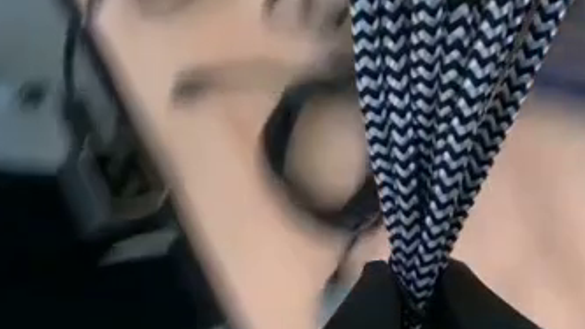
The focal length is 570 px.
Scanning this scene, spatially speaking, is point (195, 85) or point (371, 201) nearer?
point (371, 201)

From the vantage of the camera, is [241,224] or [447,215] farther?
[241,224]

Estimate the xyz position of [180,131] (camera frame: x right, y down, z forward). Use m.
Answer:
(-0.065, -0.019, 0.352)

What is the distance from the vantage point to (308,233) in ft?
1.030

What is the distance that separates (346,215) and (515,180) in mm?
85

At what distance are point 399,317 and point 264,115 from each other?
245 mm

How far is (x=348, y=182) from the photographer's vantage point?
29.7 cm

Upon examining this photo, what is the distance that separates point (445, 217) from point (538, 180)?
0.610 feet

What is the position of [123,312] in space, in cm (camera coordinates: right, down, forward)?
(-10.7, 9.6, 38.1)

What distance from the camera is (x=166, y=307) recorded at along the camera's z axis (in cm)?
37.1

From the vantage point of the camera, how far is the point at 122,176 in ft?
1.097

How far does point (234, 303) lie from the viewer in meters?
0.349

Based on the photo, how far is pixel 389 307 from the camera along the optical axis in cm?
8.2

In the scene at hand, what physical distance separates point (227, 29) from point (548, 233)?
199mm

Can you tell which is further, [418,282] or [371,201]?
[371,201]

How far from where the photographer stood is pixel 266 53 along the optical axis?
0.313m

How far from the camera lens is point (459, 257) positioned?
0.888 ft

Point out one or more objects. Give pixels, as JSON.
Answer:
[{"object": "black-and-white braided USB-C cable", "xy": [457, 76]}]
